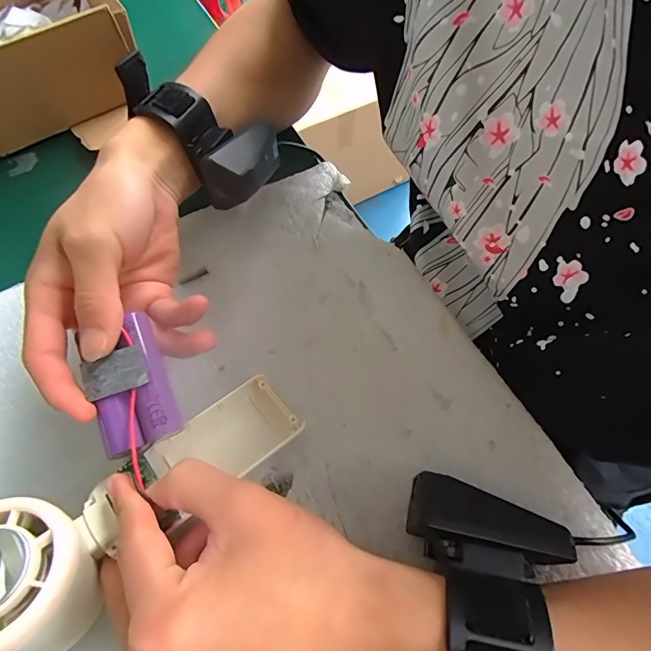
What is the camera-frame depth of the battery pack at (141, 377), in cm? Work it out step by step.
Edges: (128, 313), (169, 436)
Actual span parallel to the image plane ≈ 6.3 cm
Span in pixels = √((169 - 128)² + (436 - 313)²) = 130 px
Focal length ≈ 430 px
Distance from the camera = focal length × actual span / span in pixels = 430 × 6.3 / 130 = 20.8 cm
